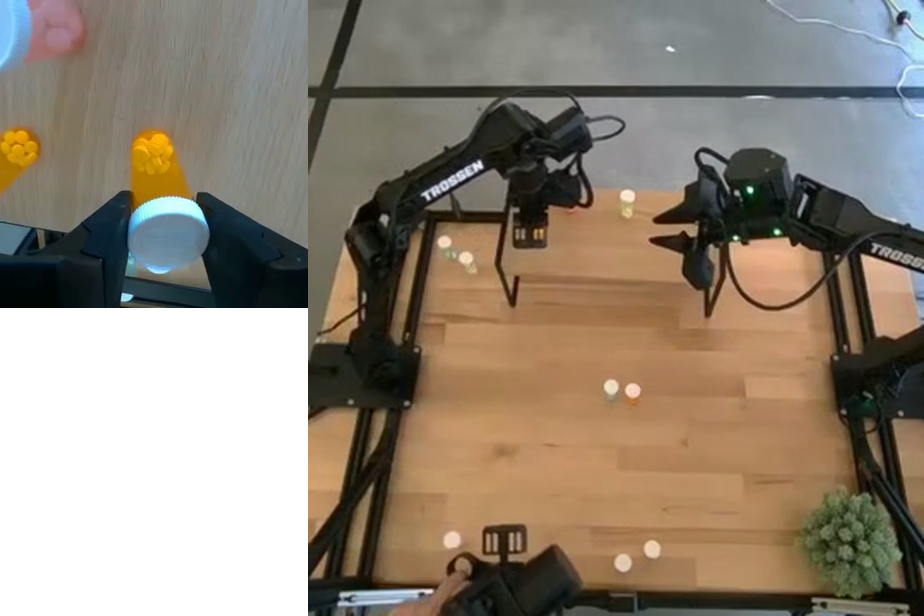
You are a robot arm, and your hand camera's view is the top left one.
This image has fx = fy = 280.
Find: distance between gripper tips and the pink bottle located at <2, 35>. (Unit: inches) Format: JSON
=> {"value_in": 3.1}
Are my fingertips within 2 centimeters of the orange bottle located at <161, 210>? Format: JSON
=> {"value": false}
